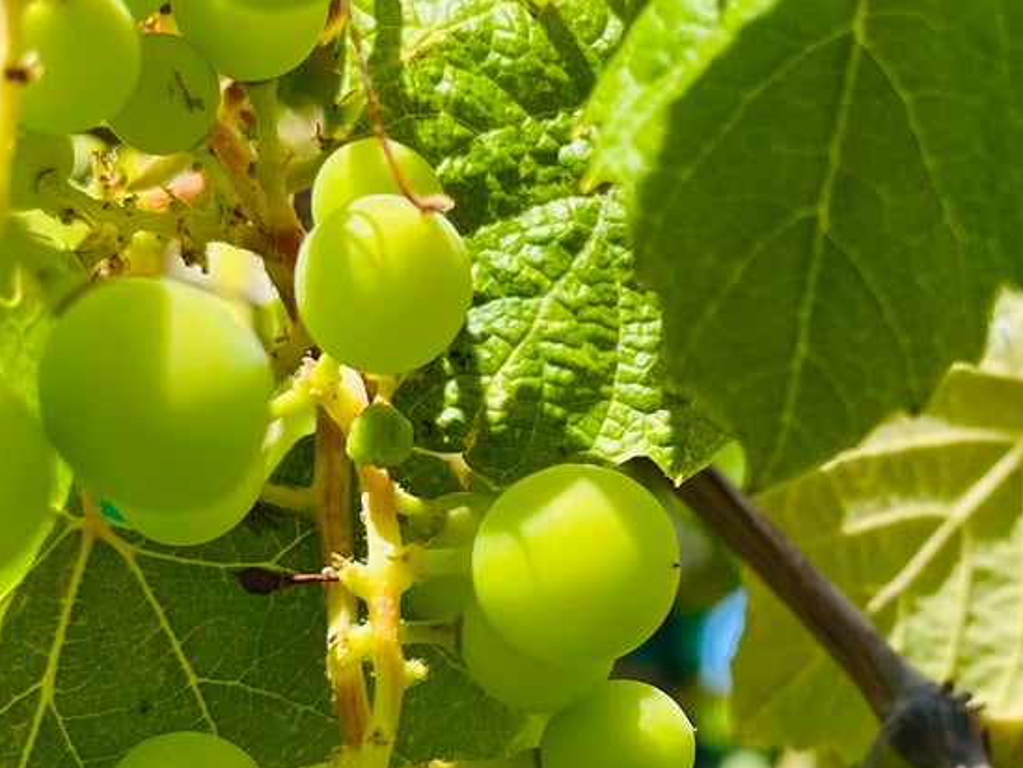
How wide do my fingers need to spread to hold the green grape at 155,392, in cm? Format: JSON
Answer: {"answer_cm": 1.3}
